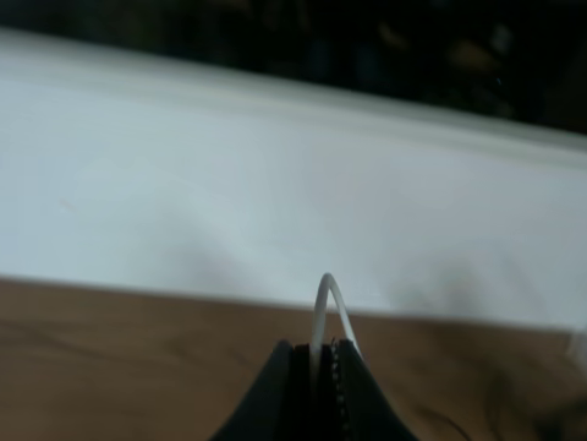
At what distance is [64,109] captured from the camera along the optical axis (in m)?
0.49

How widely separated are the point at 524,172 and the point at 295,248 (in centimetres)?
34.9

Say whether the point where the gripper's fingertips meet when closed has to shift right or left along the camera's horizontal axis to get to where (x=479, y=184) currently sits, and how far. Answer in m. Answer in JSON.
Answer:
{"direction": "right", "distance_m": 0.262}

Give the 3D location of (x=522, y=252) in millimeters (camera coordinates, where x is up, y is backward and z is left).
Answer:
(-53, -629, -376)

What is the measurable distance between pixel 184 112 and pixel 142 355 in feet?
1.21

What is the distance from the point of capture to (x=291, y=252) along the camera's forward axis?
0.63 m

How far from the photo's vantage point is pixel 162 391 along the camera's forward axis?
57.2 centimetres

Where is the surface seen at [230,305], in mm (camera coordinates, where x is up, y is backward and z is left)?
(-150, -708, 110)

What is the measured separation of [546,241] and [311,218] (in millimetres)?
382

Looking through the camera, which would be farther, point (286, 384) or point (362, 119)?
point (362, 119)

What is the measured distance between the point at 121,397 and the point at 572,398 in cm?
73.1

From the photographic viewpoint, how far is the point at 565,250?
0.62 m

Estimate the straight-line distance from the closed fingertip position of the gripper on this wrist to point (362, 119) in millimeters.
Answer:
450

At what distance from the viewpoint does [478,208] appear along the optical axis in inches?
22.70

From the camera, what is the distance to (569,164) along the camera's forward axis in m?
0.54

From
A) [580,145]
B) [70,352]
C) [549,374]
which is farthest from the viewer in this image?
[549,374]

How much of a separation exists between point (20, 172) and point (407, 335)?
0.66m

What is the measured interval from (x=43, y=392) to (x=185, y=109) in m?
0.42

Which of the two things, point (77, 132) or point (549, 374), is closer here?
point (77, 132)

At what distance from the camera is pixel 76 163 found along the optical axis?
0.54 meters

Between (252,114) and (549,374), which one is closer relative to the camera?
(252,114)

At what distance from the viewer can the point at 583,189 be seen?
555mm

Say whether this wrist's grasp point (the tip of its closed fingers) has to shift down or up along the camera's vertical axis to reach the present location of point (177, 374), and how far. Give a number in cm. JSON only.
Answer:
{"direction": "down", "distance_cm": 19.3}

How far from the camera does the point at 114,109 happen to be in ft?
1.61

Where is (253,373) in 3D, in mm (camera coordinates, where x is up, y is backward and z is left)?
(-234, -613, 60)

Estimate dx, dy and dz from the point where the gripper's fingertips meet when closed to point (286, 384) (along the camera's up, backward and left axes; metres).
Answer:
(0.004, 0.023, 0.005)

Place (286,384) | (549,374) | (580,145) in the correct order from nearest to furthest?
1. (286,384)
2. (580,145)
3. (549,374)
